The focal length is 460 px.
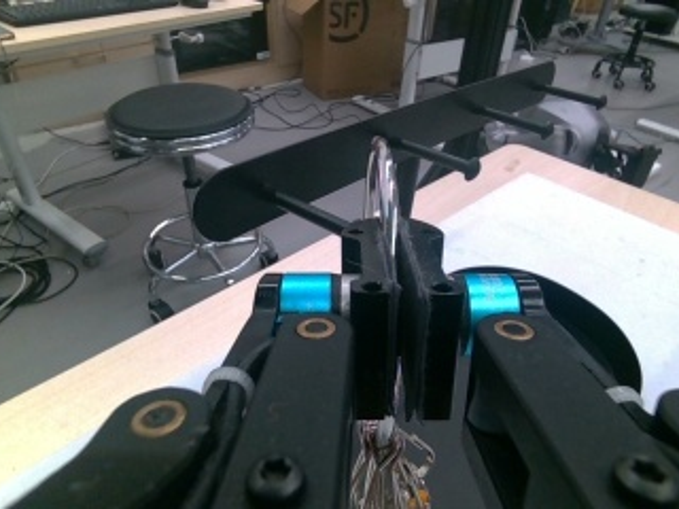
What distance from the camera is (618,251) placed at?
0.44 metres

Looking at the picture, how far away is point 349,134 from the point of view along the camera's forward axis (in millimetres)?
170

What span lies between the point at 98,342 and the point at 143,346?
3.051 ft

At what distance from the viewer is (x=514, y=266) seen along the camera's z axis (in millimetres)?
421

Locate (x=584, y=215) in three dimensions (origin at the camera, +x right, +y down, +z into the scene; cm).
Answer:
(26.8, -4.3, 49.6)

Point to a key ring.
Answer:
(382, 185)

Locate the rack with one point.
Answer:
[359, 160]

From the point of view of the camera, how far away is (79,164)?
1.87 m

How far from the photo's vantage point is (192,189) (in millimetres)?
1139

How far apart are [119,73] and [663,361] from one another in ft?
5.57

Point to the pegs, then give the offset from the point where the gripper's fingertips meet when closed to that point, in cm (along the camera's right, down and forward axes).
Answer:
(433,158), offset (2.5, -4.5, 6.4)

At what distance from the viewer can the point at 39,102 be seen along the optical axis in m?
1.41

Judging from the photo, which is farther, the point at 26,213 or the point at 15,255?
the point at 26,213

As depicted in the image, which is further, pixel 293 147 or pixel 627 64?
pixel 627 64

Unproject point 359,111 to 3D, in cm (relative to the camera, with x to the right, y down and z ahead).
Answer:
(10.8, -76.0, 244.0)

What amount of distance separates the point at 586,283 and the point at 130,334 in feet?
3.56

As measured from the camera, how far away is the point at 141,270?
53.85 inches

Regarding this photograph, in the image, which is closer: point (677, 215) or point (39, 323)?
point (677, 215)

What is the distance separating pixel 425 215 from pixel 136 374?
0.31 m

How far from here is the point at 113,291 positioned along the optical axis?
4.233 ft
